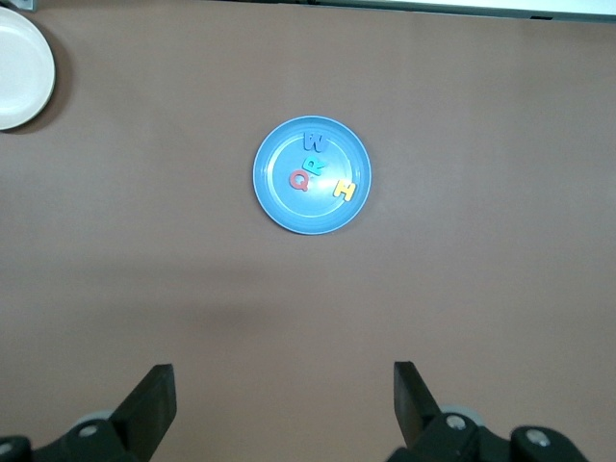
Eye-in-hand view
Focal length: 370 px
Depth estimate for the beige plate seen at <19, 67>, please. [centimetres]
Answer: 62.0cm
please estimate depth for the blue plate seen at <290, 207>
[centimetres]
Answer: 63.9cm
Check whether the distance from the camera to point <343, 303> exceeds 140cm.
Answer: no
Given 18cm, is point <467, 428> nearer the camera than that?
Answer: yes
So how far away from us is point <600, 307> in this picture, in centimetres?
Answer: 66.3cm
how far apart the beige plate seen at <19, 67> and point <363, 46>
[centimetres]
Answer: 58.2cm
